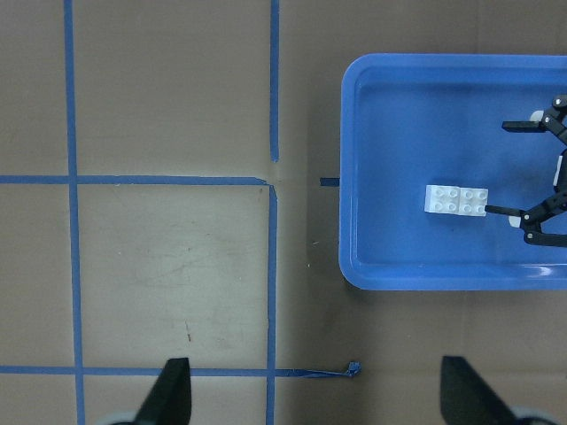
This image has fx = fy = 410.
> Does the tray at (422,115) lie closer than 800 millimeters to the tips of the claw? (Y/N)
Y.
